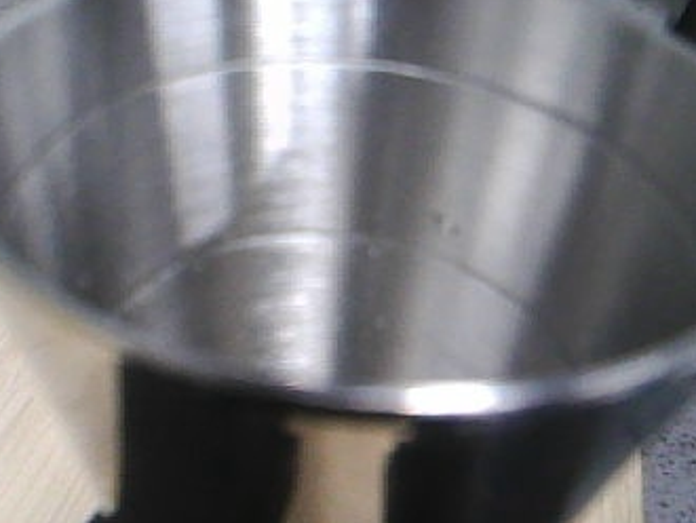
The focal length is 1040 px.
Work out how far the spot at x=583, y=203 is from the camera's viewpoint. [inches]
Answer:
4.2
camera to the spot at x=159, y=281 distance pls
[inches]
Answer:
4.6
Is the spot at x=220, y=270 more in the foreground than the spot at x=498, y=424? (Y/N)
Answer:
N
Depth estimate for the spot at x=587, y=121, please. [inches]
Answer:
4.1
Are the camera and the spot at x=127, y=144 separated by more than 6.8 inches? (Y/N)
Answer:
N
The spot at x=606, y=268 — depth (inches)?
Answer:
4.1
Straight-line distance, the spot at x=498, y=424 to the spot at x=159, y=281 (inches)?
Answer:
2.6
